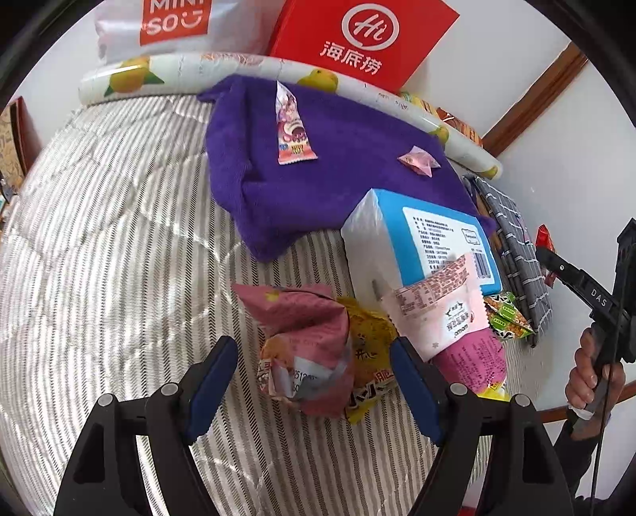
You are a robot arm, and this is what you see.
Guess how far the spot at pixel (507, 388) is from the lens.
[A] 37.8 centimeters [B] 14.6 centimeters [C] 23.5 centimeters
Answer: [C]
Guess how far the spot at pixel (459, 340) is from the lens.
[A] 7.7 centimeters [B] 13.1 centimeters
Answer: [B]
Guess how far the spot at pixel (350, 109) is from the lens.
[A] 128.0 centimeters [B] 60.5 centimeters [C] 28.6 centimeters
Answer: [C]
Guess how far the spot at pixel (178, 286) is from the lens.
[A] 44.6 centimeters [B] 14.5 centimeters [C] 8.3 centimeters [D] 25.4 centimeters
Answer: [B]
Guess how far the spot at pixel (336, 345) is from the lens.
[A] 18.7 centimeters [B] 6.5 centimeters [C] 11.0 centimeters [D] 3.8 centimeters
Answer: [C]
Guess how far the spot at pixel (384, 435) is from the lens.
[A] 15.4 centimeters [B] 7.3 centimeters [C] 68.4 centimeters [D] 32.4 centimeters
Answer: [A]
